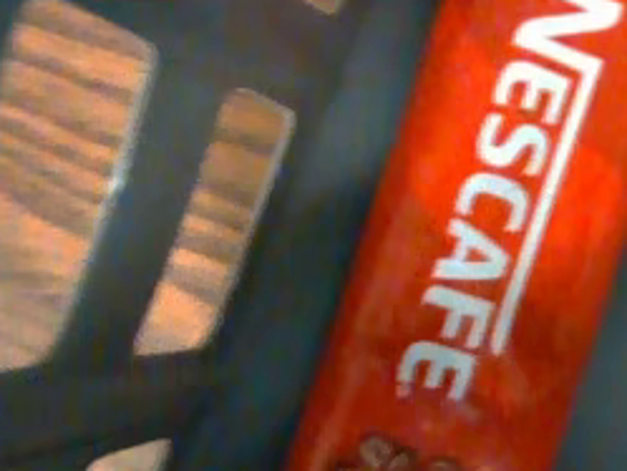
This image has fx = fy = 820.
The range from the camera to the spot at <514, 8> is 82 millimeters.
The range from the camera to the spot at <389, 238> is 85 millimeters.
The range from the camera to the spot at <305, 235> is 94 millimeters.
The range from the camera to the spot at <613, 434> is 91 millimeters.
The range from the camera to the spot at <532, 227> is 82 millimeters.
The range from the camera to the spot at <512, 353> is 83 millimeters.
